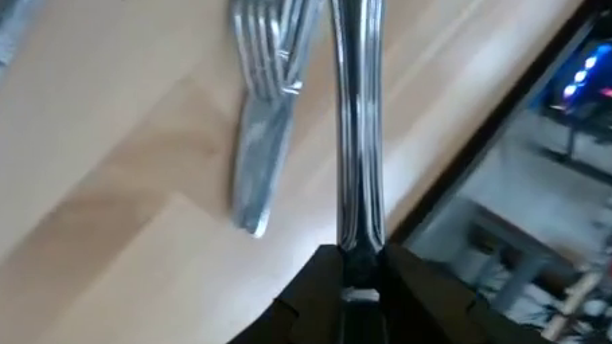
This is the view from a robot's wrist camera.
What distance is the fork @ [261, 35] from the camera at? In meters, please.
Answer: 0.233
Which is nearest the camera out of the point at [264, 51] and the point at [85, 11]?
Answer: point at [85, 11]
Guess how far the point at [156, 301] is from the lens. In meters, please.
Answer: 0.269
